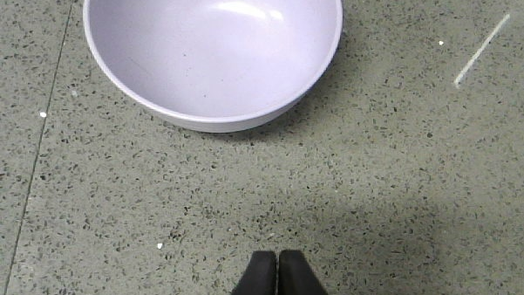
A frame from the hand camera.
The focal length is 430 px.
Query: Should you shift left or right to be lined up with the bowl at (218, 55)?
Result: With the gripper as reference, the bowl at (218, 55) sits to the left.
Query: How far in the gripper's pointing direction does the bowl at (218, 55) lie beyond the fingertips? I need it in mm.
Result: Along where the gripper points, the separation between its tips and the bowl at (218, 55) is 181 millimeters.
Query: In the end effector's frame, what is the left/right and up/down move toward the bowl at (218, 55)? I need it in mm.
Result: In the gripper's own frame, pointing the fingers straight at the bowl at (218, 55) calls for a shift of 36 millimeters to the left and 43 millimeters up.
